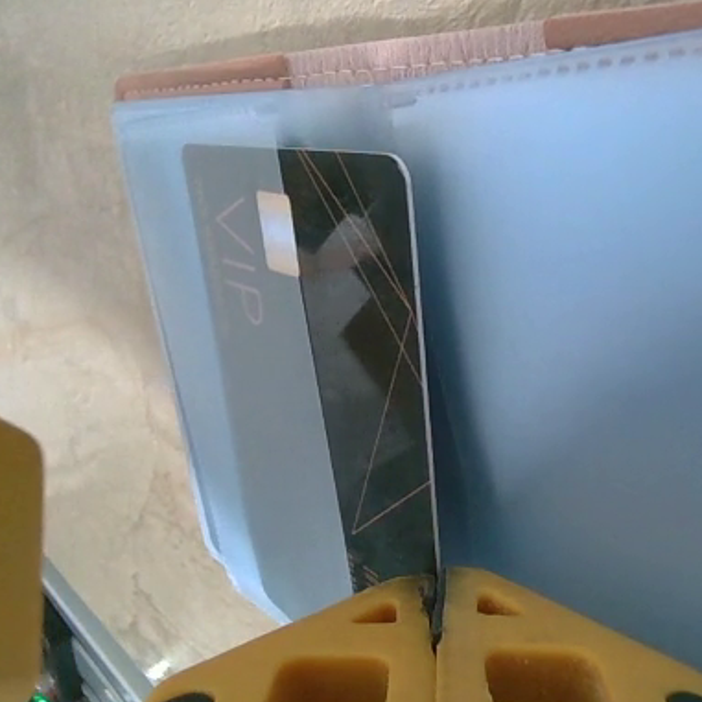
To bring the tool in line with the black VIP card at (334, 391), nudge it left.
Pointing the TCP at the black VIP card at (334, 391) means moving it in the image up.
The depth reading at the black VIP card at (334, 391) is 4 in.
